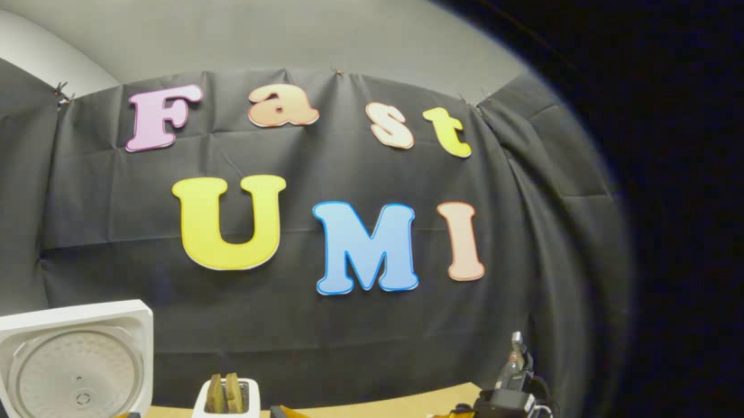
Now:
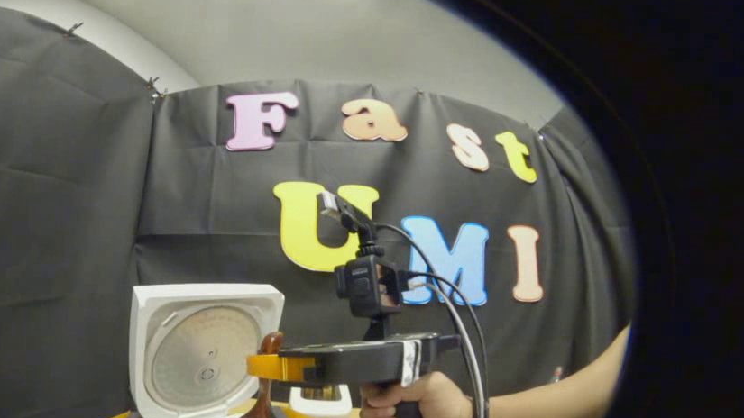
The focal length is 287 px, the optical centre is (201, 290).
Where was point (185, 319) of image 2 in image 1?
[37, 348]
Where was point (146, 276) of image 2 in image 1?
[54, 291]
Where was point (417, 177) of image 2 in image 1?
[331, 160]
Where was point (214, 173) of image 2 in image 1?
[113, 177]
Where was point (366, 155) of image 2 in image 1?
[273, 142]
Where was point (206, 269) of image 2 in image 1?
[110, 279]
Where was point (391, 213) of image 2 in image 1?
[302, 201]
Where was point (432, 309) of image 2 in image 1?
[355, 298]
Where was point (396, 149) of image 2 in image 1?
[306, 134]
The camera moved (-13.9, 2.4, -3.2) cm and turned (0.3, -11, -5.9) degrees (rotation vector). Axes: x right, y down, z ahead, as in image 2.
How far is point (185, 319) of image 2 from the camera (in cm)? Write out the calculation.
In image 1: (37, 348)
Lens distortion: too large to triangulate
Depth ~ 40.5 cm
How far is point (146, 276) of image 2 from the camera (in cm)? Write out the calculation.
In image 1: (54, 291)
Lens distortion: too large to triangulate
Depth ~ 109.1 cm
